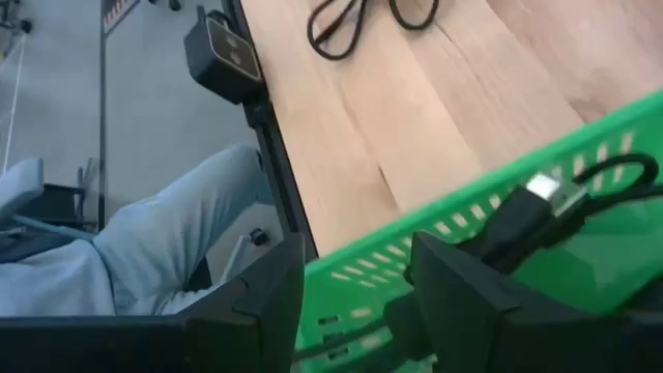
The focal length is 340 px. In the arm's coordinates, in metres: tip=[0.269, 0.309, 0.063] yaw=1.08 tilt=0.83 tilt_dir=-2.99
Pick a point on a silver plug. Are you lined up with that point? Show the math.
Silver plug: at (544, 189)
Going straight down, the gripper lands at: (385, 250)
Offset right in the image ≈ 0.052 m
Offset up in the image ≈ 0.017 m
Image right, in the arm's axes = (cos(yaw), sin(yaw)) = (cos(1.08), sin(1.08)) = (0.471, 0.882)
Image up, in the arm's axes = (-sin(yaw), cos(yaw)) = (-0.882, 0.471)
Move = offset right × image right + offset up × image up = 0.052 × (0.471, 0.882) + 0.017 × (-0.882, 0.471) = (0.009, 0.054) m
New position = tip + move = (0.269, 0.309) + (0.009, 0.054) = (0.278, 0.363) m
Distance to move = √(0.009² + 0.054²) = 0.055 m
Lined up (within 0.02 m)? 0.055 ≥ 0.02, so no
